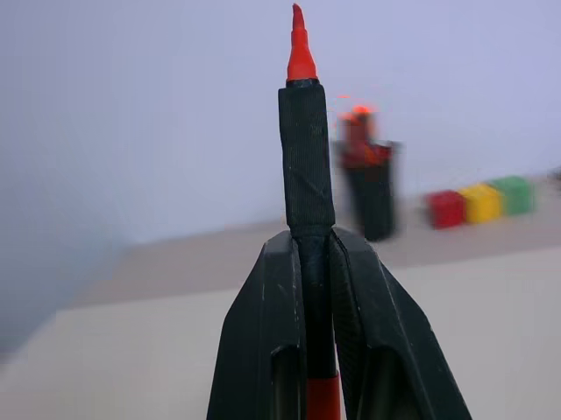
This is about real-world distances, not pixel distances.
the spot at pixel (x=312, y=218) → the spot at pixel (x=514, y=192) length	0.490 meters.
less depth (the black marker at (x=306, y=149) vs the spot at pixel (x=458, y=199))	The black marker at (x=306, y=149).
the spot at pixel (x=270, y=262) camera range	0.080 meters.
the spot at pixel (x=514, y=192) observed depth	0.470 meters.
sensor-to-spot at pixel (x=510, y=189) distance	0.470 meters.
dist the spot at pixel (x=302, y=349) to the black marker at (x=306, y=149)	0.057 meters.
